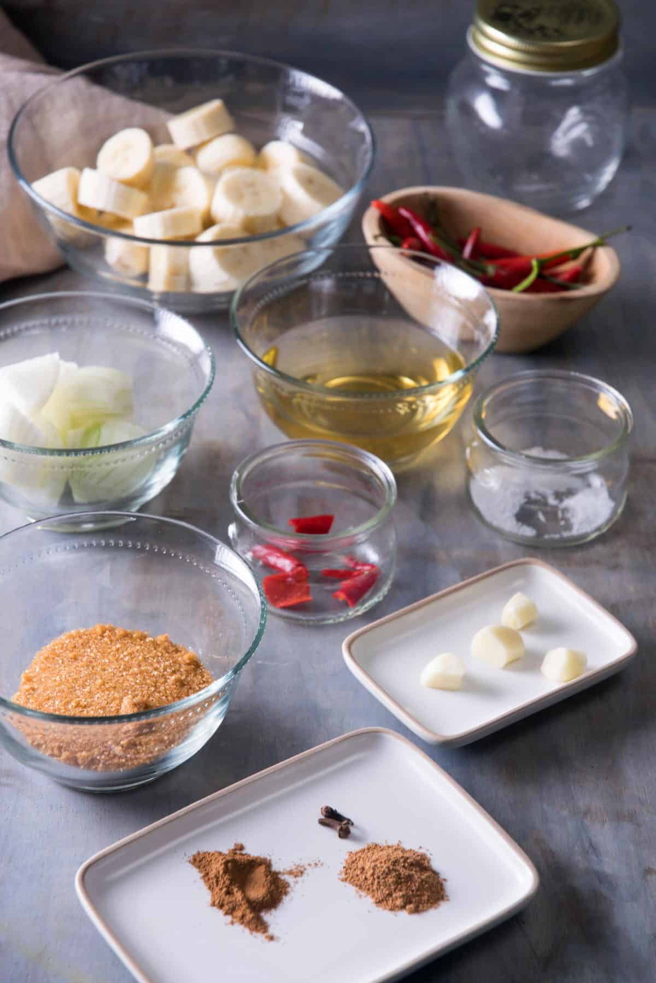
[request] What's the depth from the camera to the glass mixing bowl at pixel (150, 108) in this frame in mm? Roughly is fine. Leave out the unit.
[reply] 925
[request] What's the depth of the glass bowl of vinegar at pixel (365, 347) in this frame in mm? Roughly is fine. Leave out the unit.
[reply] 833
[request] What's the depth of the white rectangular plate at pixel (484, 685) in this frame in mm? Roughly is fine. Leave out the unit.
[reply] 685
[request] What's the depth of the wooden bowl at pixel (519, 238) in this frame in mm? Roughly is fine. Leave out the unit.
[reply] 877
